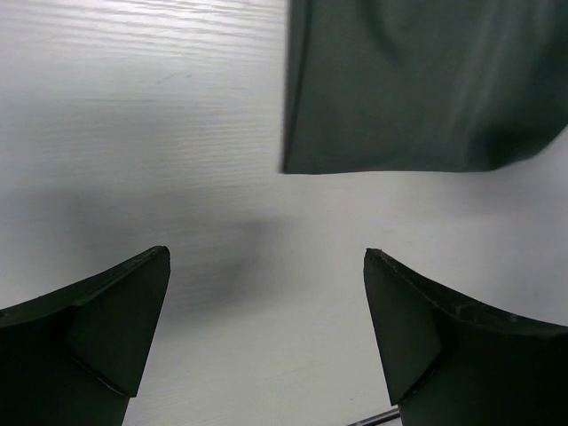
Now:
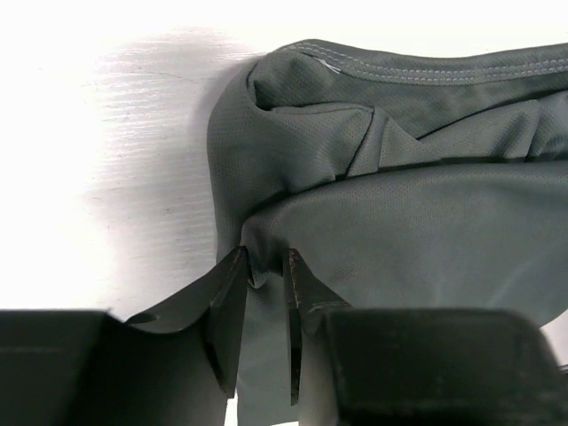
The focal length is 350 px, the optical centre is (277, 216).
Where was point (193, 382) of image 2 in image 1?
on the gripper
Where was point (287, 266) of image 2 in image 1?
on the gripper
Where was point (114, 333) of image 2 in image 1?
on the gripper
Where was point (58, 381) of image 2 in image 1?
on the gripper
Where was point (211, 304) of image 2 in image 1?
on the gripper
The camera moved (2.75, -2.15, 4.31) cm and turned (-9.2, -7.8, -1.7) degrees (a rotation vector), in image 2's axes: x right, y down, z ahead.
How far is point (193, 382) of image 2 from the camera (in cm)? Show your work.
Match in image 1: it moves with the camera, so can't triangulate
Depth by eye ≈ 6.1 cm
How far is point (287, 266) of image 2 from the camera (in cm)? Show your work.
Match in image 1: it moves with the camera, so can't triangulate
Depth by eye ≈ 11.7 cm
